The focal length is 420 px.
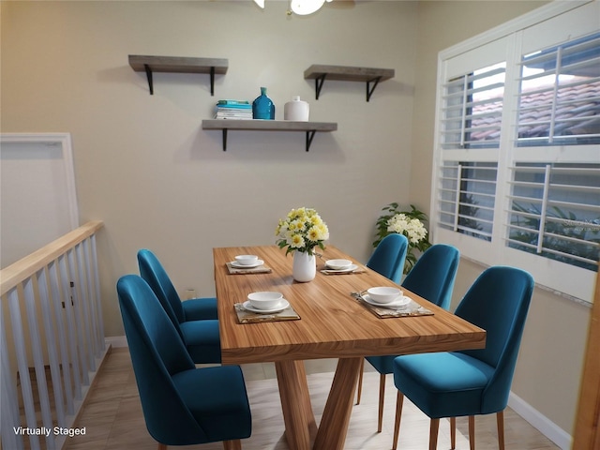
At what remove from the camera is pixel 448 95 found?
333cm

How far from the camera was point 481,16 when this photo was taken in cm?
287

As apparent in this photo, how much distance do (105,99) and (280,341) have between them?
9.13 feet

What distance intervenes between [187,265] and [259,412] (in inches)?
59.3

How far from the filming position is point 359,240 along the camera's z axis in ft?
12.9

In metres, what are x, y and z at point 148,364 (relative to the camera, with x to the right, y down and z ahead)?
(-0.53, 0.48, 1.48)

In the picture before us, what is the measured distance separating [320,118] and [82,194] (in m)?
2.06

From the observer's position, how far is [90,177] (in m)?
3.39

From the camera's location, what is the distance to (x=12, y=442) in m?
1.64

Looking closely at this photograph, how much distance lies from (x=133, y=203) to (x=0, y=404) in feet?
6.85

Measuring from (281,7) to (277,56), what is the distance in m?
0.39

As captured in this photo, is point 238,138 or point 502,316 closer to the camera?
point 502,316

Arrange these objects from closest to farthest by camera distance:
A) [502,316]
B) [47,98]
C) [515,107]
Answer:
[502,316], [515,107], [47,98]

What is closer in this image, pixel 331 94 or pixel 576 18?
pixel 576 18

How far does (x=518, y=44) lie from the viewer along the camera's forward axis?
2.53m

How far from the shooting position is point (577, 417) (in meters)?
0.75

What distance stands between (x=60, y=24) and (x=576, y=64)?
3.43 metres

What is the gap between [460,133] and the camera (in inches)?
128

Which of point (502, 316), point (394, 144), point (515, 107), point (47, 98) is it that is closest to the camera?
point (502, 316)

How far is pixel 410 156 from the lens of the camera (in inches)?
155

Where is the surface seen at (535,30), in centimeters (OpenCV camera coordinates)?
(133, -110, 240)

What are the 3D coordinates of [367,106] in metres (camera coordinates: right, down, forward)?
(0.61, -1.06, 3.79)

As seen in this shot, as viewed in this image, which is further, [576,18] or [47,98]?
[47,98]
